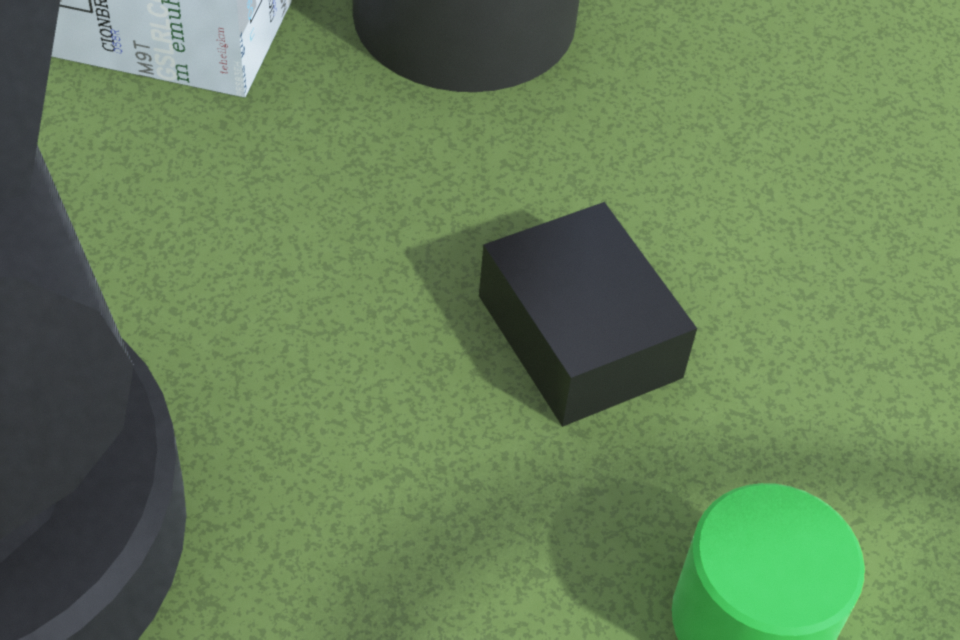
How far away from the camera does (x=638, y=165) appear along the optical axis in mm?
480

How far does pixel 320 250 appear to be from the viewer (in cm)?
45.1

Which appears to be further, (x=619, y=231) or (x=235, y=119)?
(x=235, y=119)

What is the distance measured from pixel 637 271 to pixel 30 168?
0.632ft

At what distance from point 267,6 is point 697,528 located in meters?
0.231

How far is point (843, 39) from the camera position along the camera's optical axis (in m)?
0.522

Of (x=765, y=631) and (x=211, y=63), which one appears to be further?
(x=211, y=63)

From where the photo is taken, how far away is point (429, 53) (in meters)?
0.485

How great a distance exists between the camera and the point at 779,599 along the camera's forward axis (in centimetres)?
35.0

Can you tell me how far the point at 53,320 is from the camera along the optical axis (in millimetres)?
269

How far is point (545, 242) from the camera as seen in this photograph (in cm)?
42.8

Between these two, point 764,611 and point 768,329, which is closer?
point 764,611

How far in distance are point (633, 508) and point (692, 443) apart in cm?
2.7

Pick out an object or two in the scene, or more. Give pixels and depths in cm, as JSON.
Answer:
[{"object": "cylinder", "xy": [768, 569], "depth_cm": 35.5}]

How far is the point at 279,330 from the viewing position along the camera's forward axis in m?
0.432

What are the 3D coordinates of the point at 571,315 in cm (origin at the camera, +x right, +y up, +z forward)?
(2.5, 0.1, 41.2)

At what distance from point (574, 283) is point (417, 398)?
54mm

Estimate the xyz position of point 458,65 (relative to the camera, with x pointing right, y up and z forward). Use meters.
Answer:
(-0.007, 0.081, 0.487)
